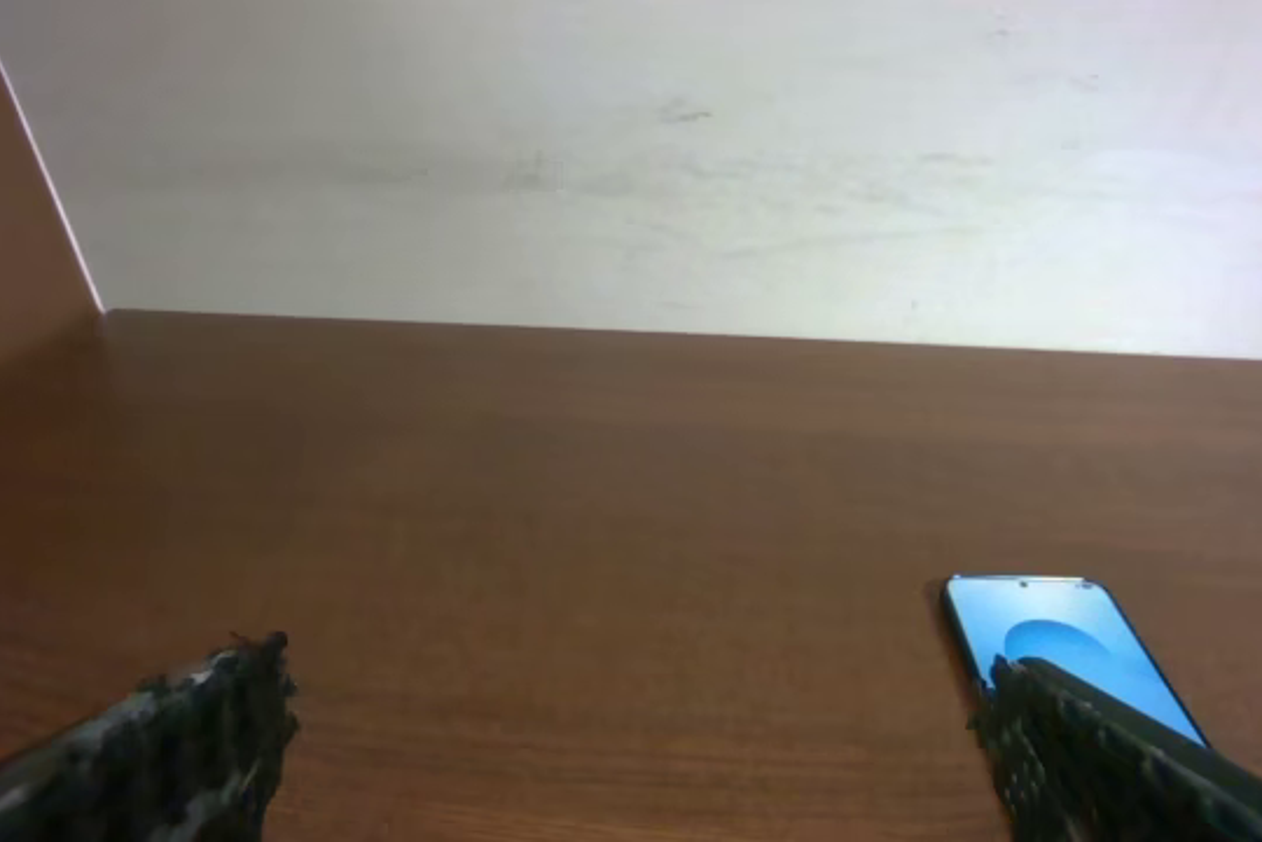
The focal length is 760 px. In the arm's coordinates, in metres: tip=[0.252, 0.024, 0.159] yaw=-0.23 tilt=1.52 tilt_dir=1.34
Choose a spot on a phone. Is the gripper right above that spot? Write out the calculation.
Phone: pixel (1048, 618)
Spot straight below the gripper: below the picture
Error right in the picture ~ 0.175 m
Error up in the picture ~ 0.184 m
Picture right, in the arm's axes = (cos(yaw), sin(yaw)) = (cos(-0.23), sin(-0.23)) = (0.974, -0.228)
Picture up, in the arm's axes = (-sin(yaw), cos(yaw)) = (0.228, 0.974)
Move = error right * picture right + error up * picture up = 0.175 * (0.974, -0.228) + 0.184 * (0.228, 0.974) = (0.212, 0.139) m
Target = tip + move = (0.252, 0.024) + (0.212, 0.139) = (0.464, 0.163) m
Distance to move = sqrt(0.212**2 + 0.139**2) = 0.254 m
Lined up (within 0.02 m)? 0.254 >= 0.02, so no
